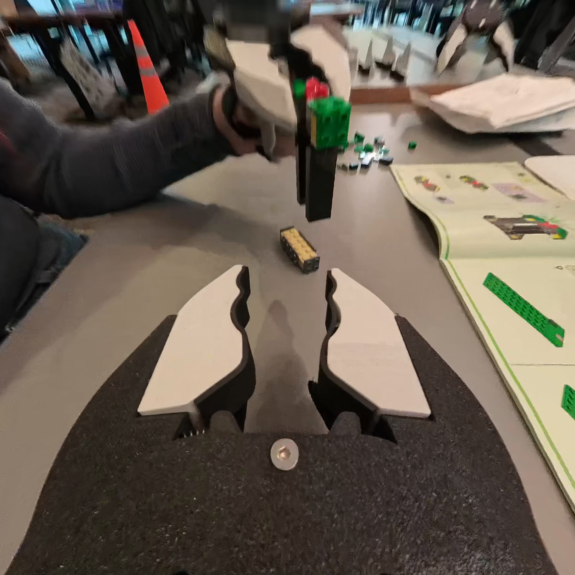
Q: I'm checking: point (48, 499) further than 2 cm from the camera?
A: yes
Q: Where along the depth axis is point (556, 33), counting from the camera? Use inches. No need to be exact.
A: 82 in
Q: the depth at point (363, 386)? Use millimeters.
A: 67 mm
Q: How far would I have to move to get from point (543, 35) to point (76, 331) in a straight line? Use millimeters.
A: 3829 mm
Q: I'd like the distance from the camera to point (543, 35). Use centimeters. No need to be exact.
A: 212 cm
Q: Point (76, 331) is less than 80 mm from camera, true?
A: no
